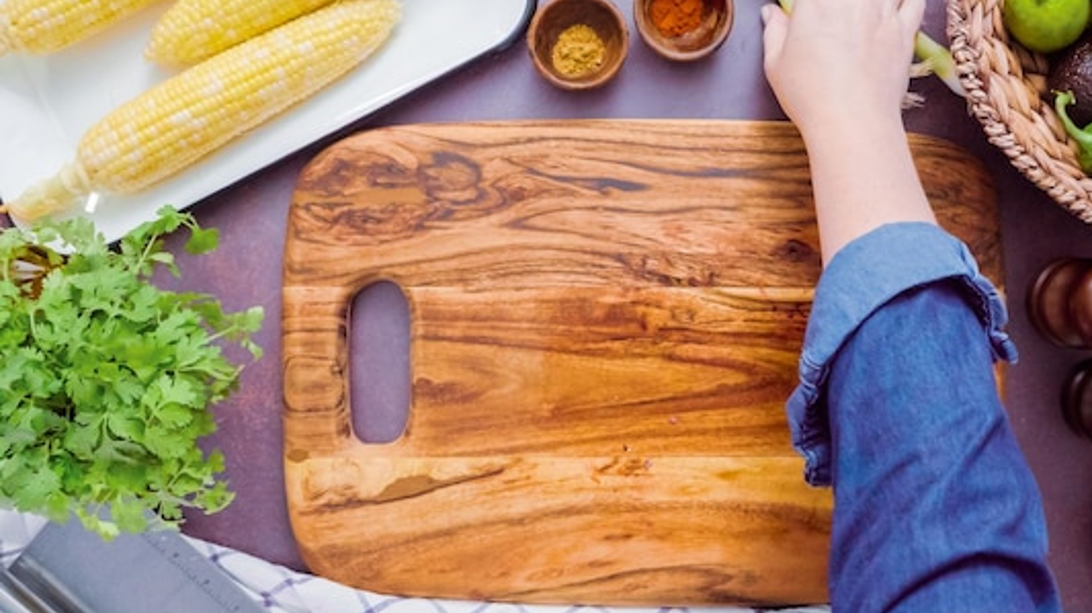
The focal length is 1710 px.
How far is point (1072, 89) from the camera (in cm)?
83.0
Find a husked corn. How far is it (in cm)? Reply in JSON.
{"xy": [214, 103], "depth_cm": 86.2}
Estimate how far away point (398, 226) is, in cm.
86.8
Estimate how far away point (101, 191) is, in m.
0.89
